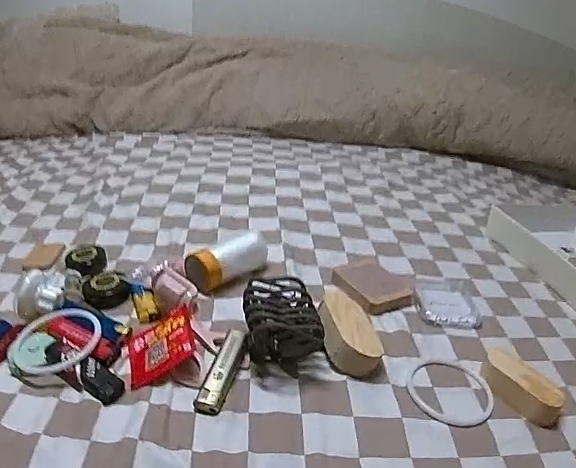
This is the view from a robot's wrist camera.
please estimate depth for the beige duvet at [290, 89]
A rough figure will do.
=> Around 100 centimeters.
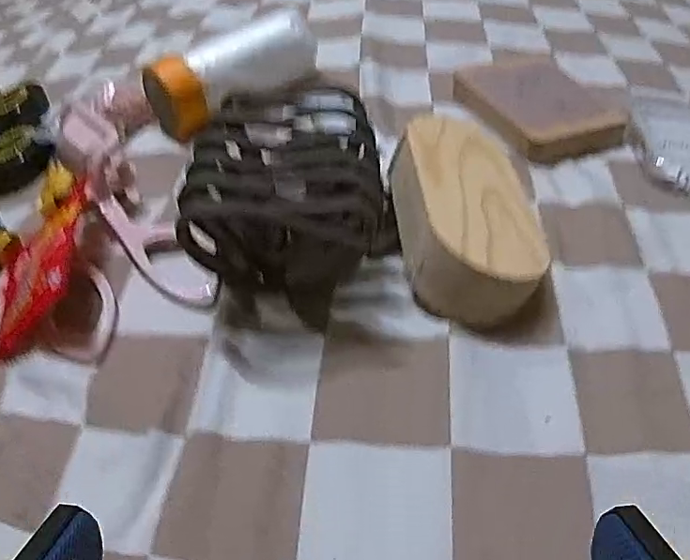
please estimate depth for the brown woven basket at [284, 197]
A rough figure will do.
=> Around 17 centimeters.
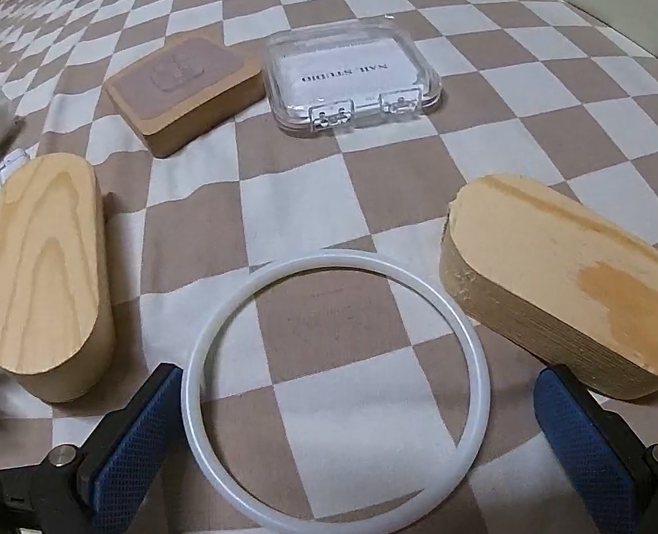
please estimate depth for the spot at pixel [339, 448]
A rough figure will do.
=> Around 9 centimeters.
